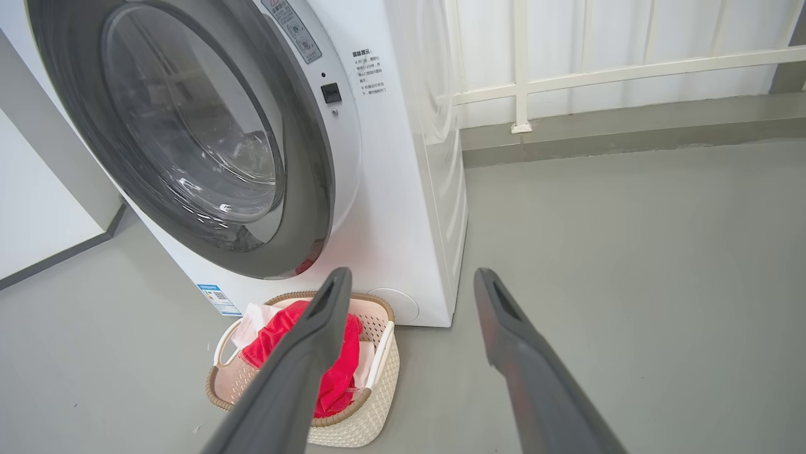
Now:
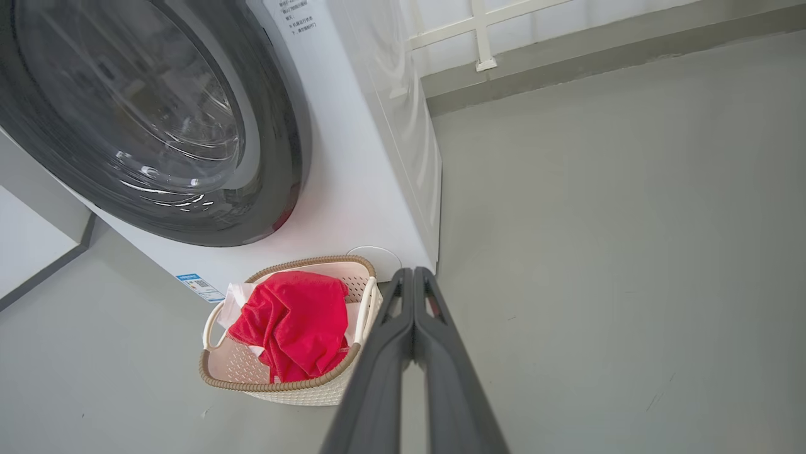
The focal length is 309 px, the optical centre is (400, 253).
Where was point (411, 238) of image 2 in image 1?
[433, 288]
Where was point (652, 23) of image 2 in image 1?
[685, 112]
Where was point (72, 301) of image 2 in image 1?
[86, 287]
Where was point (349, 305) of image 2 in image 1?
[361, 344]
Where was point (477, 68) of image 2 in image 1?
[512, 130]
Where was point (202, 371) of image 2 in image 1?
[209, 388]
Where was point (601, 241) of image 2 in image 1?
[620, 320]
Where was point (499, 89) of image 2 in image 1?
[531, 152]
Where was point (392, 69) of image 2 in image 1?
[440, 129]
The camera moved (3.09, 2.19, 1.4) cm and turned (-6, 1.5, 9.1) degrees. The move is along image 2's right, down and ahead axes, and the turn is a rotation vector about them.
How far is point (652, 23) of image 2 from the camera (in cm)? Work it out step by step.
Match in image 1: (685, 112)
Lens distortion: too large to triangulate
Estimated depth ≈ 99.1 cm
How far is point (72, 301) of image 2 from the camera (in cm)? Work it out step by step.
Match in image 1: (86, 287)
Lens distortion: too large to triangulate
Estimated depth ≈ 118.8 cm
